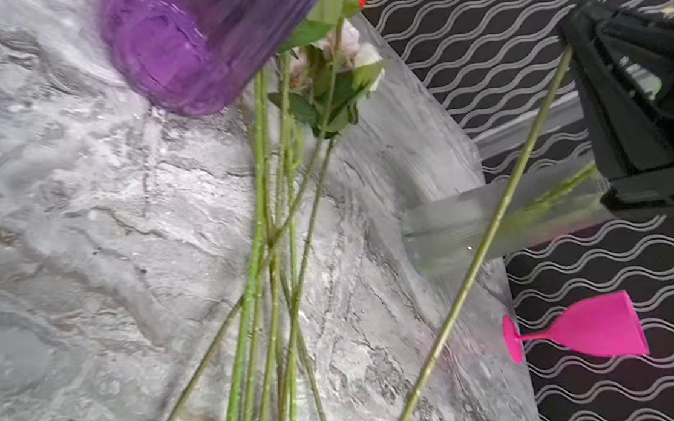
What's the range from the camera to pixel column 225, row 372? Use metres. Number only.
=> 0.246
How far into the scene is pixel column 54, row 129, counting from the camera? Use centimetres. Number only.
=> 20.4
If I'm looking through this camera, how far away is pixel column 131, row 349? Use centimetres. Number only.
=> 20.2
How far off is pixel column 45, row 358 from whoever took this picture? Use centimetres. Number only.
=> 16.8
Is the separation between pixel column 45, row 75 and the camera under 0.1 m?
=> No.
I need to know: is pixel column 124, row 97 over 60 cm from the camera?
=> No.
